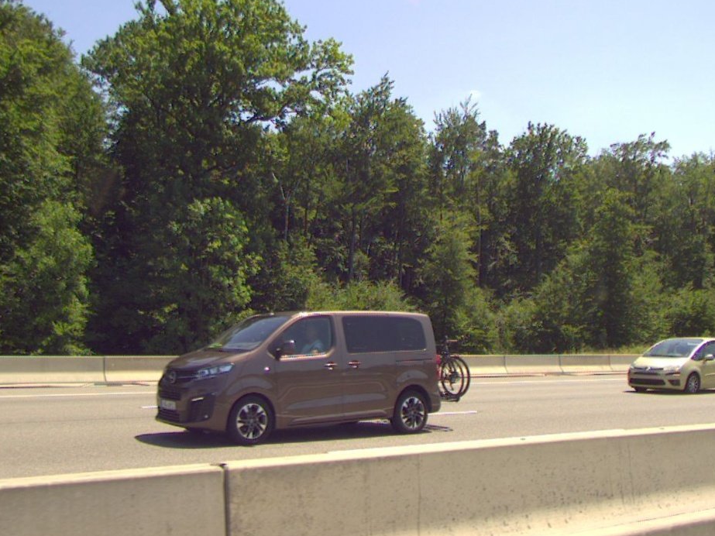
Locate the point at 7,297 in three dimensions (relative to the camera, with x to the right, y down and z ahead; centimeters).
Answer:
(-1831, 141, 3811)

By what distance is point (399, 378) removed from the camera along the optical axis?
39.4 feet

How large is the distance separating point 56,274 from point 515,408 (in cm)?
3699

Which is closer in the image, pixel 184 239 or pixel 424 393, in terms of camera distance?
pixel 424 393

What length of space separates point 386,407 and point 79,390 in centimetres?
917

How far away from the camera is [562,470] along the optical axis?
5.19 metres

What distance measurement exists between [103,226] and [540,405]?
46221 millimetres

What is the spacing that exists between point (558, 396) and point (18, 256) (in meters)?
35.1

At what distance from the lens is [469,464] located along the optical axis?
473 cm

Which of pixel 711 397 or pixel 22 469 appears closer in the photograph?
pixel 22 469

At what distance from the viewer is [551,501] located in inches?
201

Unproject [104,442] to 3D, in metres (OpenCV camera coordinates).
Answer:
(-3.29, 2.18, 9.52)

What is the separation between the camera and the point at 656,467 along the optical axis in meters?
5.81

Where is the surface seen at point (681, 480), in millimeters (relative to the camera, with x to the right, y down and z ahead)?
(2425, 1554, 6001)

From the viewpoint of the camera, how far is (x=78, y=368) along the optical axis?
2207 cm

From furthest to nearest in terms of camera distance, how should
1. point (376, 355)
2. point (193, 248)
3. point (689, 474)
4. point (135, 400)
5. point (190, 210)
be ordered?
point (193, 248)
point (190, 210)
point (135, 400)
point (376, 355)
point (689, 474)

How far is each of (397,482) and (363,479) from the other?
26 cm

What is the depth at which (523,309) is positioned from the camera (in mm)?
76590

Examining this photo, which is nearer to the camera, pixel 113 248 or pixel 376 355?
pixel 376 355

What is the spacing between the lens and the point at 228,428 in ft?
37.4

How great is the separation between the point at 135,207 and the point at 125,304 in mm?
7450

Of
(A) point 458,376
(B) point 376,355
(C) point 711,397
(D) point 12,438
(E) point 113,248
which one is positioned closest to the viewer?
(D) point 12,438

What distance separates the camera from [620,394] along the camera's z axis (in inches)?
779
